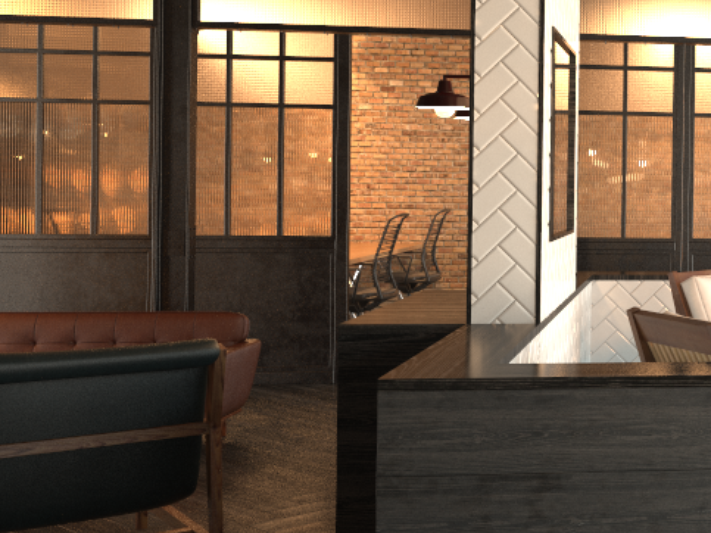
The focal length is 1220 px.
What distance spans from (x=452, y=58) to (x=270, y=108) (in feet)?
12.5

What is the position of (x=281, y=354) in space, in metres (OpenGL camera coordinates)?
(-0.41, -0.55, -8.71)

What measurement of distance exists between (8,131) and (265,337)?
1962 mm

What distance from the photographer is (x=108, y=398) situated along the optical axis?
4376mm

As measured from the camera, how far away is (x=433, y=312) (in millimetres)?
4674

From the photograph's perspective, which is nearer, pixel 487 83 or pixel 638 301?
pixel 487 83

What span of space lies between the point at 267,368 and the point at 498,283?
461cm

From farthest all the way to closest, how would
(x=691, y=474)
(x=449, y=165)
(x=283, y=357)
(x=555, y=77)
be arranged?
(x=449, y=165) → (x=283, y=357) → (x=555, y=77) → (x=691, y=474)

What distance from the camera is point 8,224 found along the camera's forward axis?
9054 millimetres

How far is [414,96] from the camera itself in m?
12.2

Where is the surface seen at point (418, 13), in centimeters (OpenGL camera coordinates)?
(31, 141, -732)

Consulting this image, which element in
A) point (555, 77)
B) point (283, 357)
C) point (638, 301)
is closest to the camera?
point (555, 77)

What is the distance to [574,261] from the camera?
5446 millimetres

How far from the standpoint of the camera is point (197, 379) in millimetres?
4468

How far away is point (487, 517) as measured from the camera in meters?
3.11

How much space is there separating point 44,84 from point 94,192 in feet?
2.37

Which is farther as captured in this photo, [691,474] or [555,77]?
[555,77]

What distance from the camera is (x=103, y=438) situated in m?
4.36

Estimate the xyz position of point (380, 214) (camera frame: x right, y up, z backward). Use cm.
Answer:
(22, 48, -1233)

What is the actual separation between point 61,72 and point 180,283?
195 centimetres

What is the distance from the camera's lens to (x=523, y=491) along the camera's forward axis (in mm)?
3085

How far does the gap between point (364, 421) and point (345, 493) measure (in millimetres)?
242

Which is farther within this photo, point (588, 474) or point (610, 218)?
point (610, 218)
